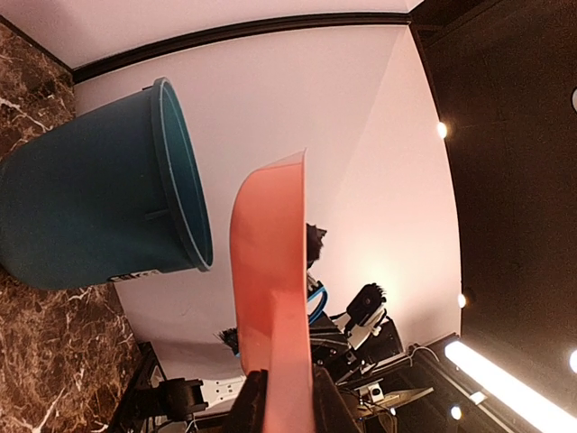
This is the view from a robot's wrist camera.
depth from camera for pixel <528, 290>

89.6 inches.

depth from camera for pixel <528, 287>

89.6 inches.

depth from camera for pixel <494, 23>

71.1 inches.

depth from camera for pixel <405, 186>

31.3 inches.

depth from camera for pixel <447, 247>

32.8 inches.

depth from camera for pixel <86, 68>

24.2 inches.

